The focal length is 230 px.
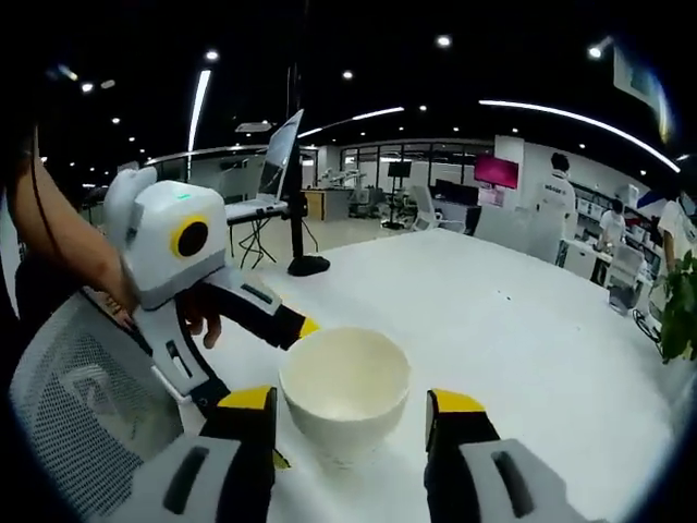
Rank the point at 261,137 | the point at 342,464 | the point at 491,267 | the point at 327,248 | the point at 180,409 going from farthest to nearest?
the point at 261,137 > the point at 327,248 > the point at 491,267 > the point at 180,409 > the point at 342,464

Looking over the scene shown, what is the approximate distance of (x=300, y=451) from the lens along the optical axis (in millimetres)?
162

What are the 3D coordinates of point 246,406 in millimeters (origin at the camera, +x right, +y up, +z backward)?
(-43, -54, -78)

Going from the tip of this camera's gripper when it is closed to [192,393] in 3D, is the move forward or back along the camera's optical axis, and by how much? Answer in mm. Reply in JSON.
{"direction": "back", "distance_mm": 30}

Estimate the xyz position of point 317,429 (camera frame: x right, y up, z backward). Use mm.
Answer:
(-17, -78, -99)

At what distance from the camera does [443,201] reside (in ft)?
12.85

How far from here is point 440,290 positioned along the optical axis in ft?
1.55

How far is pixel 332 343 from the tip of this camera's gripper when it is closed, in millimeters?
28

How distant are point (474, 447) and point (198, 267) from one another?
17.5 centimetres

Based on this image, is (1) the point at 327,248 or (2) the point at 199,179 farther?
(2) the point at 199,179

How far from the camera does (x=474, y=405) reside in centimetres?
8.2

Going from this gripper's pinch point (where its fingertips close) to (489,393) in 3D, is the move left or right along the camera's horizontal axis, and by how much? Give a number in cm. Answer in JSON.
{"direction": "right", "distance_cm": 15.9}

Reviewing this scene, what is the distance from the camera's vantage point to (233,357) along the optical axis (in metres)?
0.27

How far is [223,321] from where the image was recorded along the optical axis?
34.2 centimetres

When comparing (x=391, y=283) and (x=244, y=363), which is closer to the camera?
(x=244, y=363)

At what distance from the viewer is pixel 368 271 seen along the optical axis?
0.56 m

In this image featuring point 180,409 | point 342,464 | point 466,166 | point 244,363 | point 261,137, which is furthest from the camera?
point 261,137

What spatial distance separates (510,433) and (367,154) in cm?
635.8

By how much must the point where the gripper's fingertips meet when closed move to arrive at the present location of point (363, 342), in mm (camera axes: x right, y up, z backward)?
(-3, 18, -5)

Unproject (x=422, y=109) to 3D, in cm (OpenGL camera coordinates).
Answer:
(141.6, 332.4, -341.0)

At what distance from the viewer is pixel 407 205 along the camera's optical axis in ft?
16.56

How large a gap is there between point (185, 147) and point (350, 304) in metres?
6.90

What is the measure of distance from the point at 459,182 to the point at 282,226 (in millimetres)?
4284

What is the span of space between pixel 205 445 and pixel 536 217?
4.036ft

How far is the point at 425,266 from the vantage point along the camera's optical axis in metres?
0.61

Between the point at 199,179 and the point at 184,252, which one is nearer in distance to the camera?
the point at 184,252

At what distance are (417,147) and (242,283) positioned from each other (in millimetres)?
6214
